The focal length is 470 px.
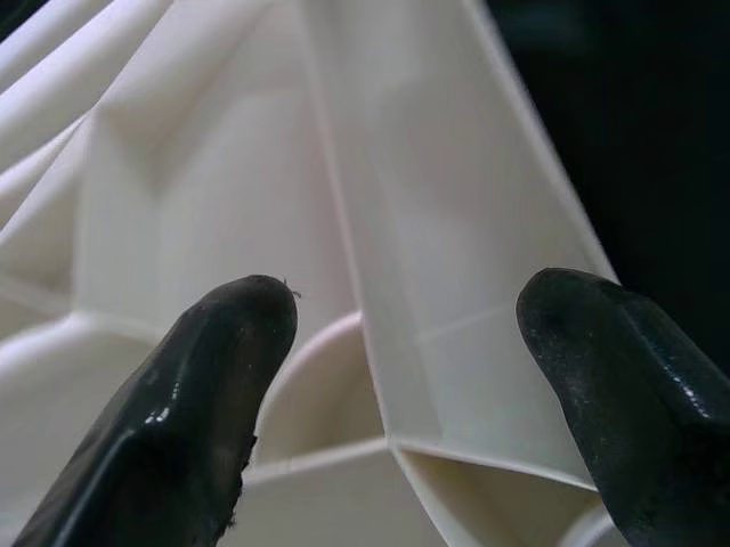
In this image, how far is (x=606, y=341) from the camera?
7.2cm

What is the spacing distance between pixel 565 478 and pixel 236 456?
0.065 metres

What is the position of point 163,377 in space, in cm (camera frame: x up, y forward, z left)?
(-1.4, 6.1, 2.7)

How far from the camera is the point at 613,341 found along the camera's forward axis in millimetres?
70

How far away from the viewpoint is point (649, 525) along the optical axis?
0.212 ft

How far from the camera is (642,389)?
0.064 meters

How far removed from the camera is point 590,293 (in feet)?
0.255

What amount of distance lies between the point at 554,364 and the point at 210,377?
2.50 inches

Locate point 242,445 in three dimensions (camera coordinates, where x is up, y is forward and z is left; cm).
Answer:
(-2.8, 7.6, 2.1)

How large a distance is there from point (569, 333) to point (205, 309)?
6.3cm

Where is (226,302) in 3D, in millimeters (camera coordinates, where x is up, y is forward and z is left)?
(-5, 77, 24)

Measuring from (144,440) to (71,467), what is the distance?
0.036ft

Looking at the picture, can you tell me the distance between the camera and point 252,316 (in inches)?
3.14

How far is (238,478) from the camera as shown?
76 mm

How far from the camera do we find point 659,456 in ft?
0.205

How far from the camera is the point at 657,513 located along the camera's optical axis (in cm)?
6.3
